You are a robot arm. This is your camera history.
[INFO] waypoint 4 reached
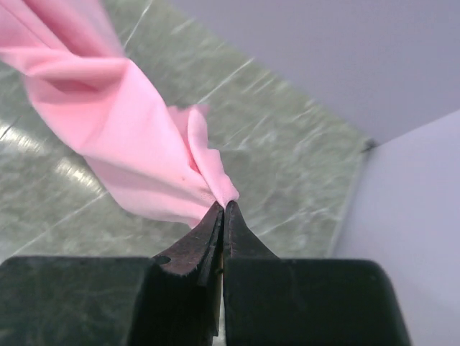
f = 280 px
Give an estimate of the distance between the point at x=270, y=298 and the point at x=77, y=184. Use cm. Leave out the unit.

49.9

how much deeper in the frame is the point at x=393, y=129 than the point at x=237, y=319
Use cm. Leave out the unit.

58.1

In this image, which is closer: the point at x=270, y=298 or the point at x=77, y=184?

point at x=270, y=298

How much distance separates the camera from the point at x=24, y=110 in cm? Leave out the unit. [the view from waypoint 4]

46.1

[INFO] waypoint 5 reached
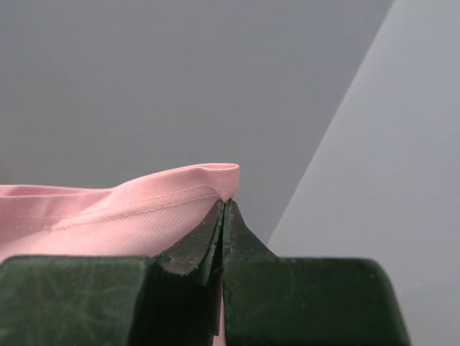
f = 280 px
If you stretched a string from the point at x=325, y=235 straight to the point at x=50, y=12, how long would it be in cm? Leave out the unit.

67.1

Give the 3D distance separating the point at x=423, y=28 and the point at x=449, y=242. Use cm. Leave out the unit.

31.9

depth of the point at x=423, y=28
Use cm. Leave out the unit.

42.6

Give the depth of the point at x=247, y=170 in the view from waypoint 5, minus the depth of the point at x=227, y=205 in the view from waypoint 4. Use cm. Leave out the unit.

59.8

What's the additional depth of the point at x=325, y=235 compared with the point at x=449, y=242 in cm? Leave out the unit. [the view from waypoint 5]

25.3

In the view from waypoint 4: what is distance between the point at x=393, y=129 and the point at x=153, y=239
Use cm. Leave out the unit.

53.9

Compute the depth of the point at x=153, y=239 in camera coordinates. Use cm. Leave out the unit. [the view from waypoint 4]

47.1

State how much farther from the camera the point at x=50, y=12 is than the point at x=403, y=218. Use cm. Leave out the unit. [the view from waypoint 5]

12.5

